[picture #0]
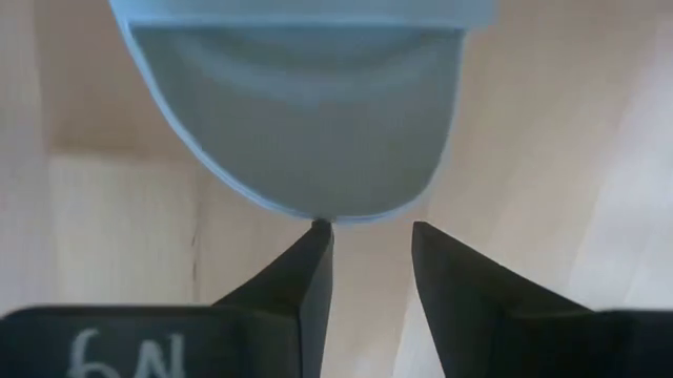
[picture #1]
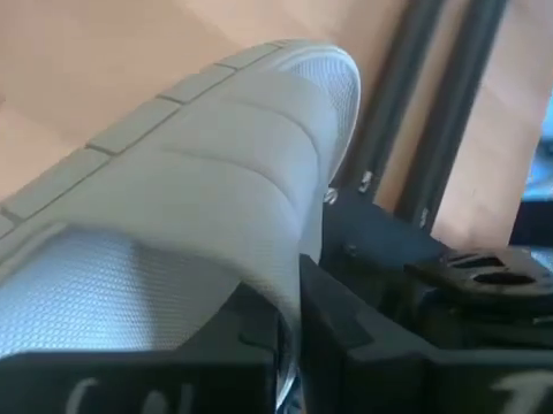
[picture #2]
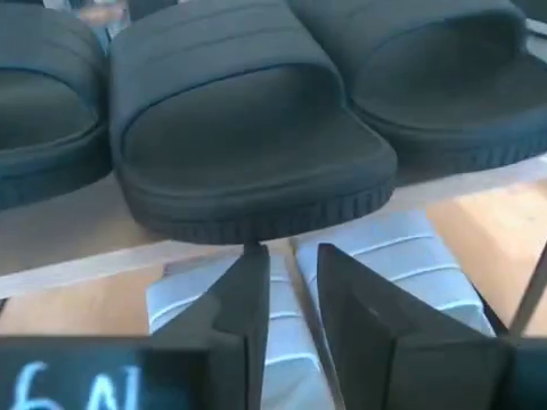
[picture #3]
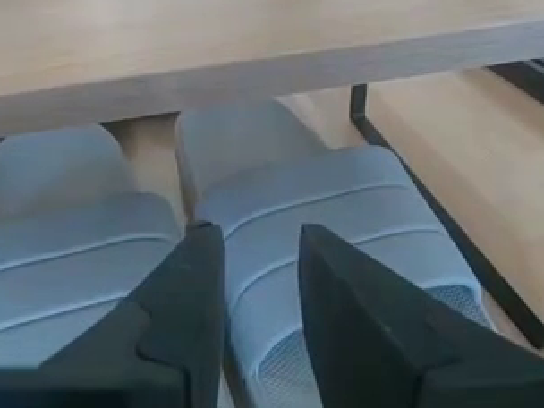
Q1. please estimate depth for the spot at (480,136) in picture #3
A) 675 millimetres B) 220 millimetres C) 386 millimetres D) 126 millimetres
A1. C)

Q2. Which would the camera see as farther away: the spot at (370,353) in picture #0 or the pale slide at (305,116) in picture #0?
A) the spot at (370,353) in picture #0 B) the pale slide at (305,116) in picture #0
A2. A)

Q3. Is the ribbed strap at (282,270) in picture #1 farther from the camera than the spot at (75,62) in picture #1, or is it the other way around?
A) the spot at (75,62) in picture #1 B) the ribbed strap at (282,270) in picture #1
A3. A)

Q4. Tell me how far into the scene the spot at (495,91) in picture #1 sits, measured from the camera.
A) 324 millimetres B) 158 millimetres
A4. A)

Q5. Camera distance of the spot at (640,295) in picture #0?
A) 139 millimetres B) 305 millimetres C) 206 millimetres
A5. C)

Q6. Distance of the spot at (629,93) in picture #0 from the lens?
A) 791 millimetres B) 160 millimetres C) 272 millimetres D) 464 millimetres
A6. B)

